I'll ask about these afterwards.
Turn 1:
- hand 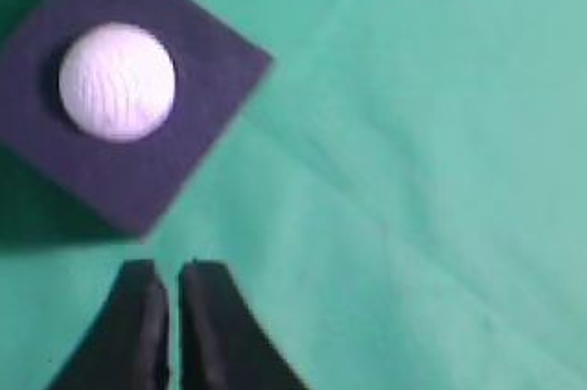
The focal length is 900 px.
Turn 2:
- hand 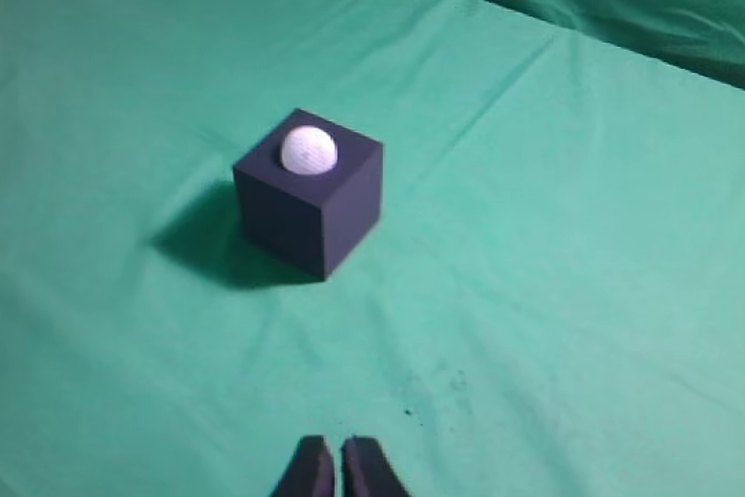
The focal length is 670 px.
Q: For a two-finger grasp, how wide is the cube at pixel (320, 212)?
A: approx. 118 mm
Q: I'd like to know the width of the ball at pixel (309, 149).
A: approx. 40 mm
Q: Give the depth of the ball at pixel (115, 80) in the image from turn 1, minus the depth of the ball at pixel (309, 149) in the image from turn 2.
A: -169 mm
